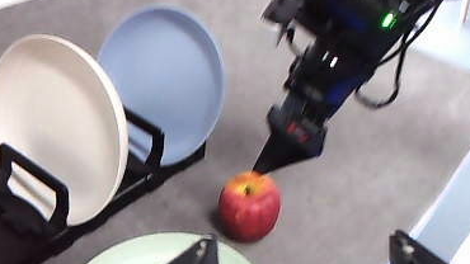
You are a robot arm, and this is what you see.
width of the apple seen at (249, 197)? 6.9 cm
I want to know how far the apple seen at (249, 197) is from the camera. The depth is 63.9 cm.
